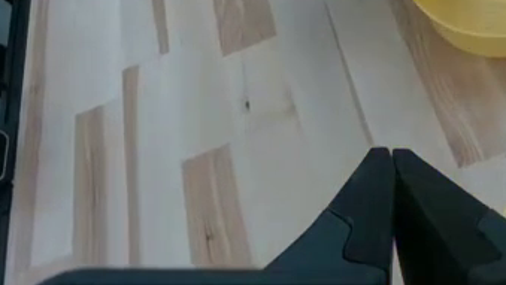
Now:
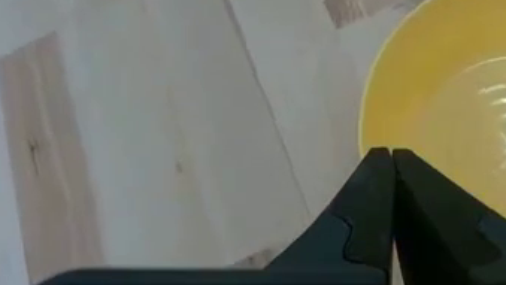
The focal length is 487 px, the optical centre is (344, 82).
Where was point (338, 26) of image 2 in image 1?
[460, 165]
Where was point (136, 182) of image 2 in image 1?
hidden
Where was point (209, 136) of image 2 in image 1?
hidden
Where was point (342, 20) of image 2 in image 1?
[464, 161]
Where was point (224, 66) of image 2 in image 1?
hidden
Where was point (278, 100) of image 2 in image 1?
hidden
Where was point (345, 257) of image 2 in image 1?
on the gripper
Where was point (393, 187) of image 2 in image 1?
on the gripper
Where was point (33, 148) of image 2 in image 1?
[208, 239]
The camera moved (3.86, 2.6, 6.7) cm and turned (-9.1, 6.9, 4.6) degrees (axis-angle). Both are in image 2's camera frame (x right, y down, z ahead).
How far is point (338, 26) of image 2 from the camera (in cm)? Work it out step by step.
Match in image 1: (460, 165)
Lens distortion: small
Corrected for the turn = (460, 165) rotated by (9.1, -6.9, -4.6) degrees = (401, 79)
Parallax in x = 401 - 338 = 63 px
Pixels from centre = 401 - 344 = 57 px
Depth = (focal length * move right - pixels from centre * move ahead) / parallax = (487 * 3.86 - 57 * 6.7) / 63 = (1879.82 - 381.9) / 63 = 1497.92 / 63 = 23.8 cm
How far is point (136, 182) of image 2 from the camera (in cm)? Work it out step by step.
Match in image 1: hidden, so can't triangulate
Estimated depth ≈ 22.7 cm
